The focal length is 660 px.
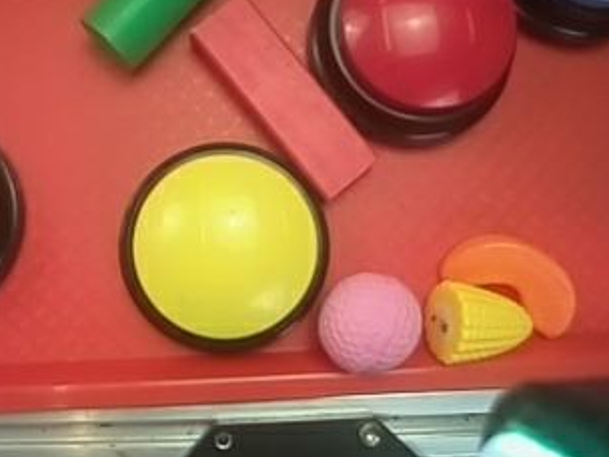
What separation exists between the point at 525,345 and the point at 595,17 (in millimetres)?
147

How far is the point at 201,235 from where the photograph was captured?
0.254m

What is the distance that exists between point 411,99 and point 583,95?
0.316 feet

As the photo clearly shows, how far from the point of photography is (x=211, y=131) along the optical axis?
0.291 metres

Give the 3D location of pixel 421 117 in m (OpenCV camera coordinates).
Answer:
(0.049, -0.046, 0.281)

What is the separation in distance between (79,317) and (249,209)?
9.2cm

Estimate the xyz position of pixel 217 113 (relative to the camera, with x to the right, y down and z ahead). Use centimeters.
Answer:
(-3.8, -5.1, 29.2)

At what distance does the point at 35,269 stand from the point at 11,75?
88 millimetres

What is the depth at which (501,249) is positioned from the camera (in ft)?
0.953

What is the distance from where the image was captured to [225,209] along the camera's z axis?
10.09 inches

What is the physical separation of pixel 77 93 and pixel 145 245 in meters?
0.084

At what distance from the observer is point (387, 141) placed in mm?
298

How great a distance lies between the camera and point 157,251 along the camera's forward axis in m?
0.254

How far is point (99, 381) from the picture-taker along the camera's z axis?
0.886 feet

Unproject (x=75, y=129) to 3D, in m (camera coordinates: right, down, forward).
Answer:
(-0.101, -0.044, 0.286)

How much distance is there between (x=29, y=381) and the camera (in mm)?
269

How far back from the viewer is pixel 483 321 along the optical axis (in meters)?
0.281

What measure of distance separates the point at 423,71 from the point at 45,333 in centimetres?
19.4
